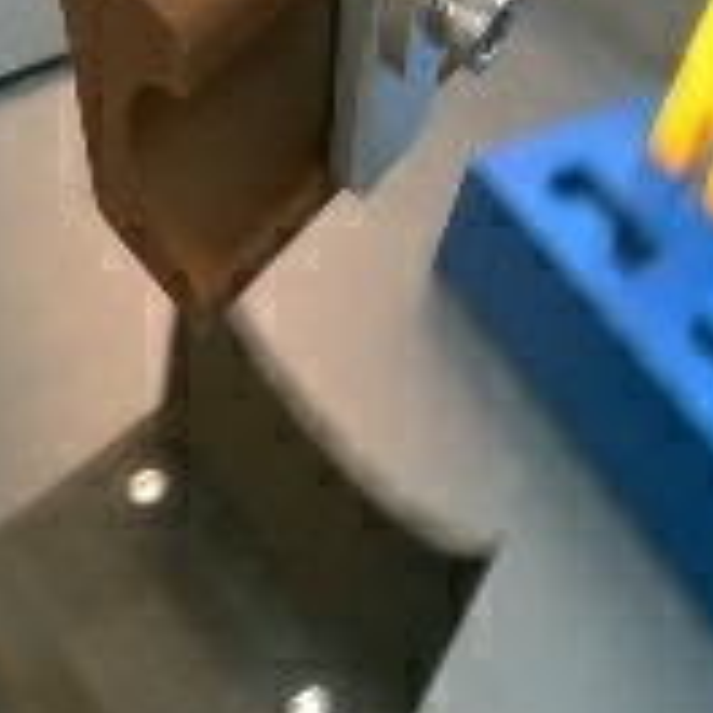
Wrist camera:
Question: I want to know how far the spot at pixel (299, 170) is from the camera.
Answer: Roughly 138 mm.

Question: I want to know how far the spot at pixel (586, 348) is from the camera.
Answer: Roughly 357 mm.

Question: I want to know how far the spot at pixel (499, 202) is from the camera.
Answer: Roughly 373 mm.

